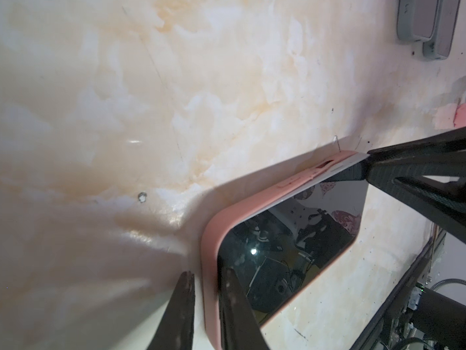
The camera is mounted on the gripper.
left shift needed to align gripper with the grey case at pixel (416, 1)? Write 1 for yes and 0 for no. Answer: 0
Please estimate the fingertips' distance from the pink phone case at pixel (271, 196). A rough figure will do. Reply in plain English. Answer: The gap is 5 cm.
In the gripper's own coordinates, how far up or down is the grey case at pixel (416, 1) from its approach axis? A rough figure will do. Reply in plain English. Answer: Move 12 cm up.
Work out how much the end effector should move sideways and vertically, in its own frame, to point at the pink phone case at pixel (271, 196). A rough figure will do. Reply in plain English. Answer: You'd move 3 cm right and 2 cm up.
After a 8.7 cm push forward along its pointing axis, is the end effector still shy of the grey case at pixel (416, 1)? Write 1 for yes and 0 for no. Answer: 1
